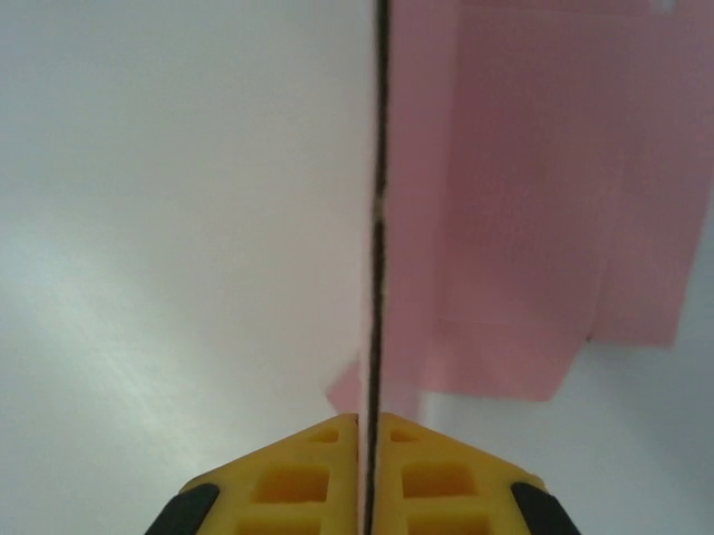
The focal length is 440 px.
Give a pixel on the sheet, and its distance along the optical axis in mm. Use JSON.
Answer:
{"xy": [524, 223], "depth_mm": 201}

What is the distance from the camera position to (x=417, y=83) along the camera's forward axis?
191mm

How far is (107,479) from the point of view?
20.1 cm

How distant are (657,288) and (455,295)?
0.101 meters

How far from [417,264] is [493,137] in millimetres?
66

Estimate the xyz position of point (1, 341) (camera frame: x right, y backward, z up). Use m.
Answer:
(-0.165, -0.199, -0.034)

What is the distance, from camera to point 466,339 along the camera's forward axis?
8.27 inches

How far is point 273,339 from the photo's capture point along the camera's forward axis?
0.681ft

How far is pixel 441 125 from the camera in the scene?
19.4cm

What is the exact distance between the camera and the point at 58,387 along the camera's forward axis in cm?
20.0

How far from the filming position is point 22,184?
0.199 metres

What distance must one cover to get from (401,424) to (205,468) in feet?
0.521

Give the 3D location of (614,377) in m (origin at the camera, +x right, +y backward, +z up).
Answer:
(0.131, -0.221, -0.057)

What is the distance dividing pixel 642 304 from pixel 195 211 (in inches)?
8.75

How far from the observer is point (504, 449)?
8.57 inches
